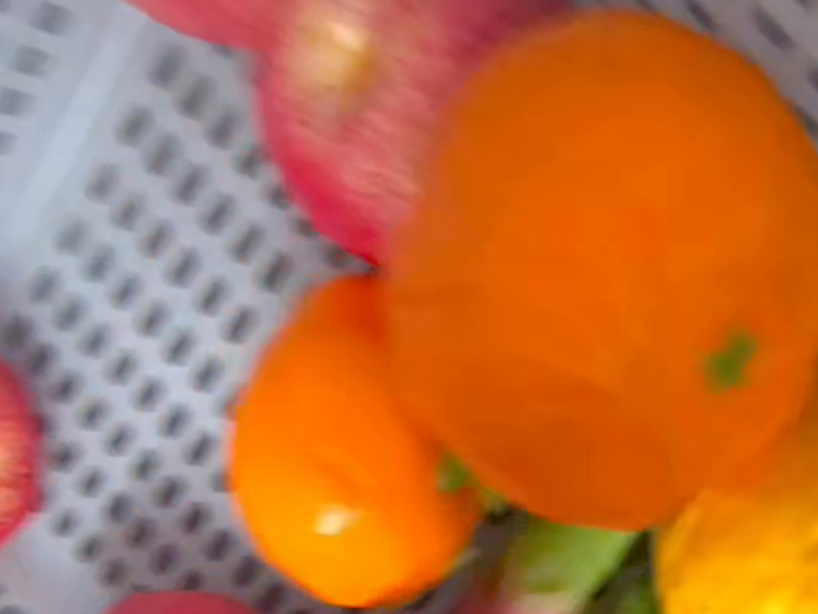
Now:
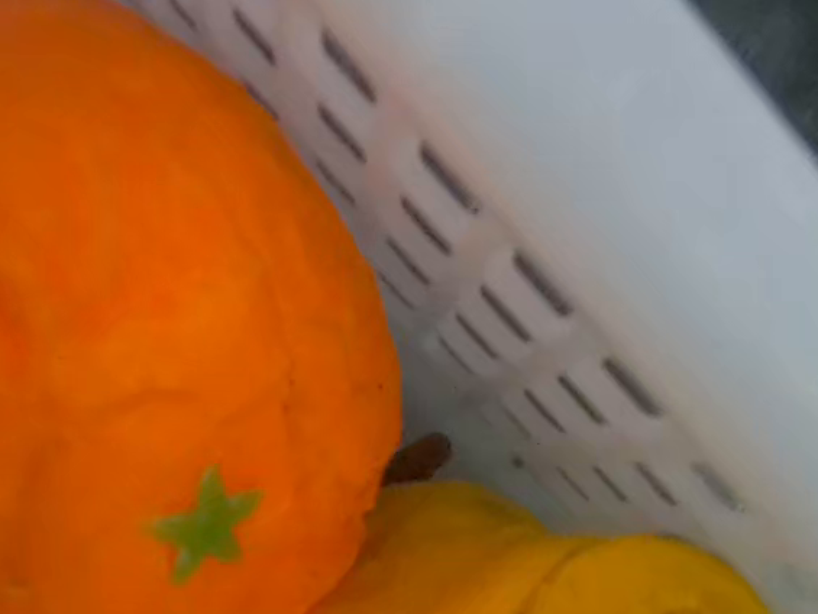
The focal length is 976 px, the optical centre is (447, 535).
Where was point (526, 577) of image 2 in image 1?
out of view
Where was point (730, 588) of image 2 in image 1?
out of view
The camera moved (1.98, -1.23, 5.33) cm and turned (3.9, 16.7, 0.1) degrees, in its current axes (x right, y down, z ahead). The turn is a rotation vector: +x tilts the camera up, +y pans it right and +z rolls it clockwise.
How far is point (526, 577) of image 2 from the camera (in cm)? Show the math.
Same point in image 1: out of view, so can't triangulate
Estimated depth ≈ 9.2 cm
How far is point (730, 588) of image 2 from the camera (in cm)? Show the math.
Same point in image 1: out of view, so can't triangulate
Estimated depth ≈ 8.6 cm
